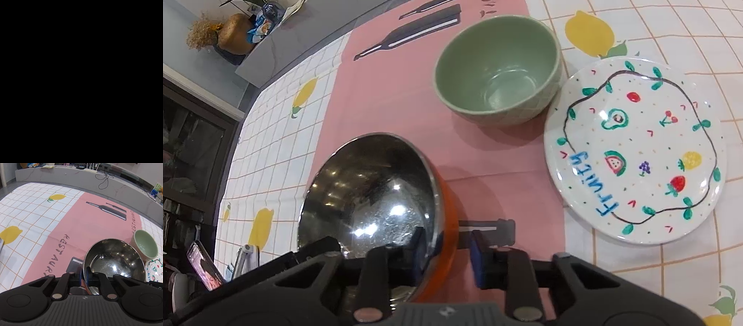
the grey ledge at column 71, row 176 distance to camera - 116 centimetres
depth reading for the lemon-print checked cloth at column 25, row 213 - 28 centimetres
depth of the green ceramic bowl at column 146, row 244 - 25 centimetres
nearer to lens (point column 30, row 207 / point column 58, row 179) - Point column 30, row 207
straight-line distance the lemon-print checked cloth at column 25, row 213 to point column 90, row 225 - 24 centimetres
